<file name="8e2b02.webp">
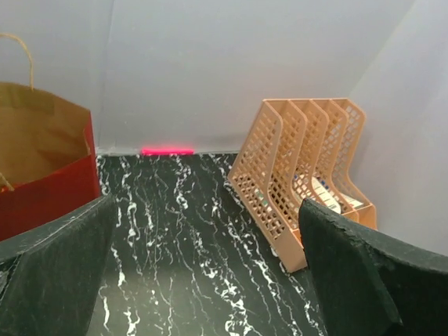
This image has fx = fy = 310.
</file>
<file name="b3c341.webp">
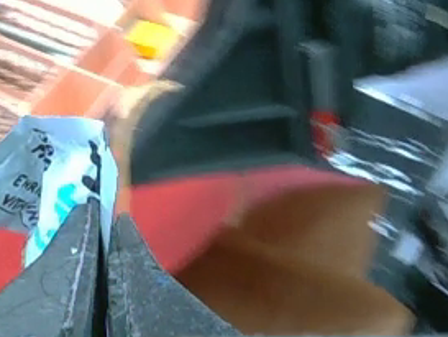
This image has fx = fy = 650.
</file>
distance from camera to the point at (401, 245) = 0.659 m
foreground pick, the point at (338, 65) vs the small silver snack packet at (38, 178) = the small silver snack packet at (38, 178)
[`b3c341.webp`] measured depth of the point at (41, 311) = 0.084 m
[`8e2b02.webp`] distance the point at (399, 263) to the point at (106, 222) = 0.111 m
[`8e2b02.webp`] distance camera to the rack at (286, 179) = 0.846 m
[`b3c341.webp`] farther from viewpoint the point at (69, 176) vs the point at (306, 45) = the point at (306, 45)
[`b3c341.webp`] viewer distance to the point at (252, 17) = 0.269 m
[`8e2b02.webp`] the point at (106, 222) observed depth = 0.134 m
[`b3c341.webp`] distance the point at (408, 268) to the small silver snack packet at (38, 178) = 0.535 m
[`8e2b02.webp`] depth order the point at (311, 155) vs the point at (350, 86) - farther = the point at (350, 86)
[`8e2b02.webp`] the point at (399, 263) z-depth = 0.073 m
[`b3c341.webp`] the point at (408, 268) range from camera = 0.637 m
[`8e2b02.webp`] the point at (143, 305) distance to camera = 0.574 m
